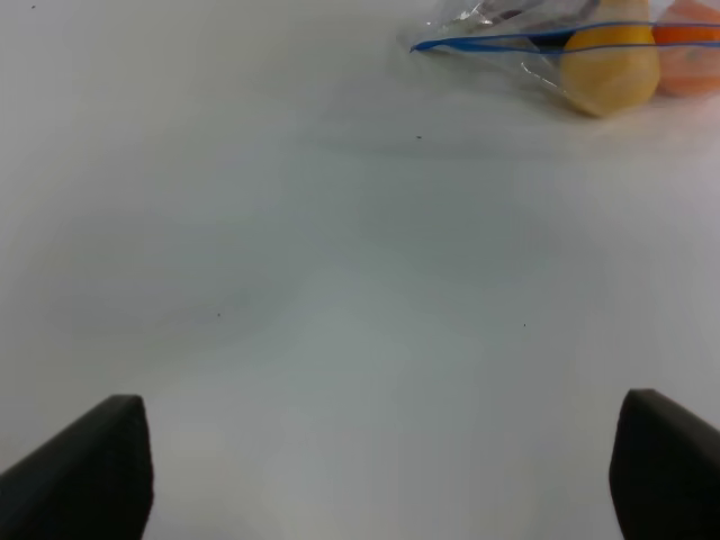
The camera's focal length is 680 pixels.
**Using depth, how far is the spot at (124, 47) from the spot at (209, 65), in cm?**
roughly 6.6 centimeters

**What's the range from the camera to the spot at (595, 298), in cm?**
roughly 37.8 centimeters

**What is the depth value of the spot at (583, 232), in cm?**
roughly 40.8 centimeters

